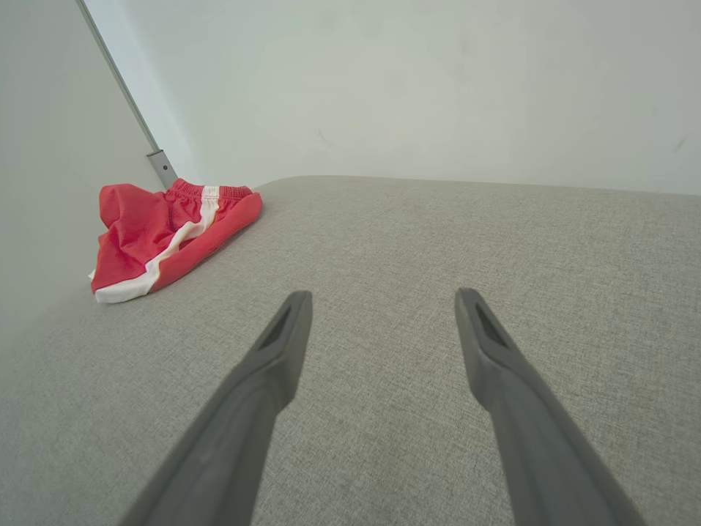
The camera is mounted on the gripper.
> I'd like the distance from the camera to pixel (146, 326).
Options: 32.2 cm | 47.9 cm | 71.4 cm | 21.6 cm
32.2 cm
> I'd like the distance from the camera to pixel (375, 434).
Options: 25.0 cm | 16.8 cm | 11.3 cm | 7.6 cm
16.8 cm
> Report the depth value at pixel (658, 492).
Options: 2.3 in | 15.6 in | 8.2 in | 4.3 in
4.3 in
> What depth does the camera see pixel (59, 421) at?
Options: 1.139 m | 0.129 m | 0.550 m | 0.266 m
0.266 m
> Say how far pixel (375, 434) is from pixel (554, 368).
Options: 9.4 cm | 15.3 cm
9.4 cm
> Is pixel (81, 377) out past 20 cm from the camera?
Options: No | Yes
Yes
